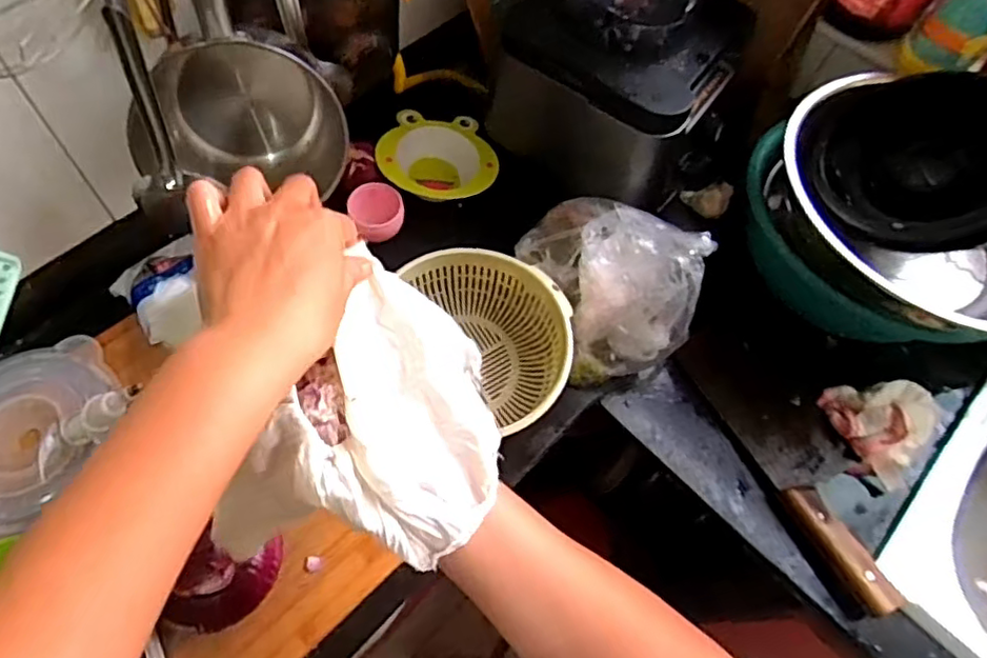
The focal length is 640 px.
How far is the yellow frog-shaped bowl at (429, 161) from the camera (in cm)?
82.0
